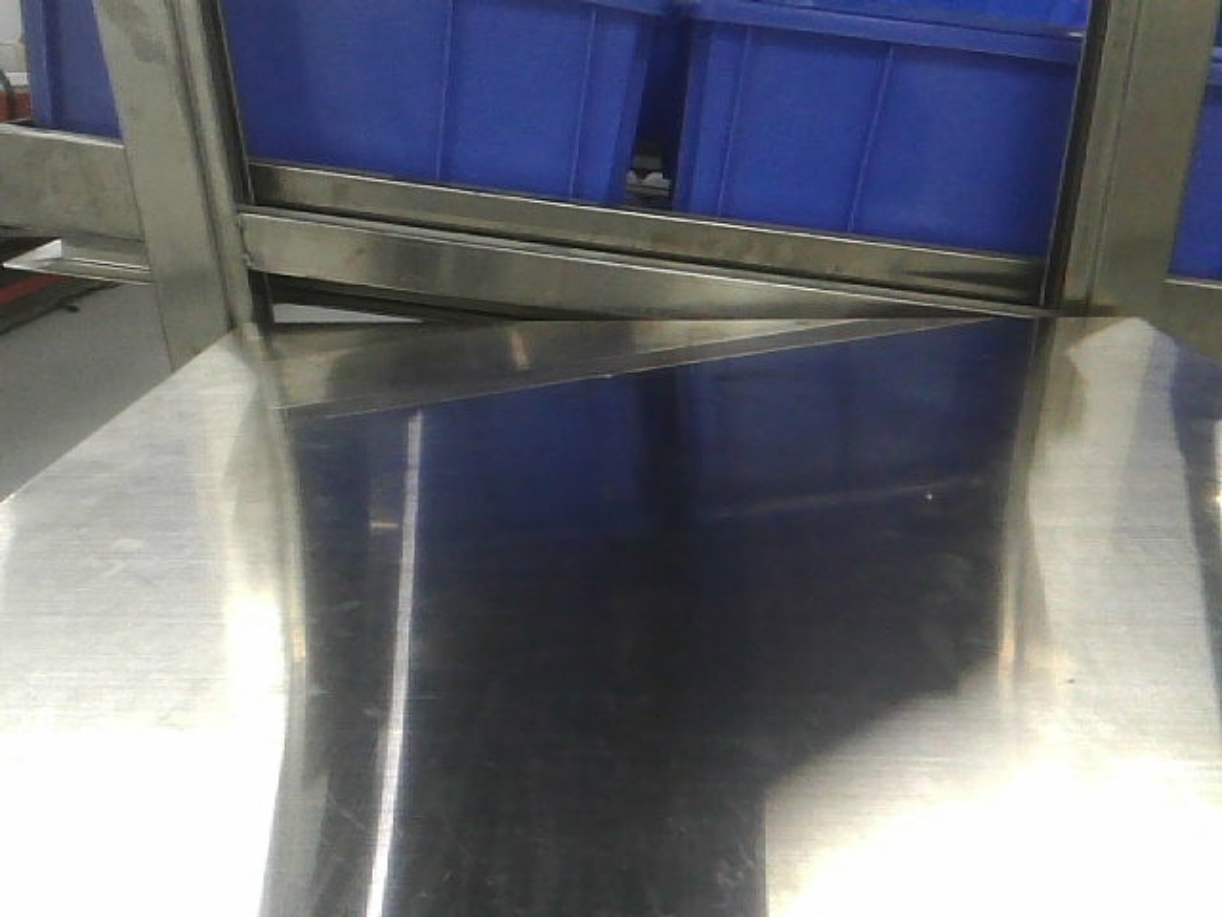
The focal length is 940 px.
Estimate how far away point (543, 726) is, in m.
0.279
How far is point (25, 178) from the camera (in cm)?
68.1
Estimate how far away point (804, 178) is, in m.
0.701
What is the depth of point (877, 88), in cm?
67.8
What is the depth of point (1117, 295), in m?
0.645
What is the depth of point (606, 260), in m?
0.694
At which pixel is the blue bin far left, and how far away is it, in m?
(71, 81), 0.704 m
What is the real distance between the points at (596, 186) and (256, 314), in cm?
27.1
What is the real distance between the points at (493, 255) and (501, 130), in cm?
10.9
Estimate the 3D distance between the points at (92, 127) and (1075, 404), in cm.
76.0
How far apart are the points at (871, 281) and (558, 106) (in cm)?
26.3
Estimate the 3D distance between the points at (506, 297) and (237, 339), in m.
0.195
